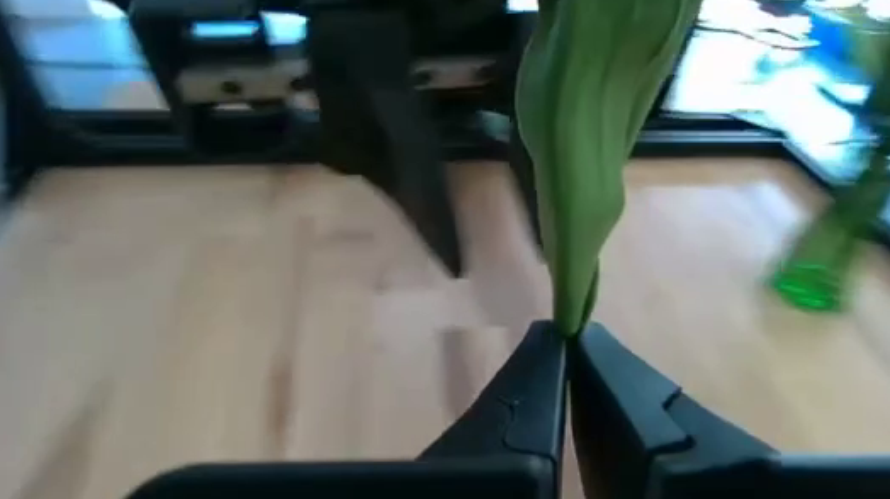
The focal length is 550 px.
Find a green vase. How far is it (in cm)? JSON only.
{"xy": [812, 275], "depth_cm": 41.3}
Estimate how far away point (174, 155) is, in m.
0.481
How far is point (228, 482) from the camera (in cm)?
3.4
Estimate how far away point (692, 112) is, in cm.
64.1
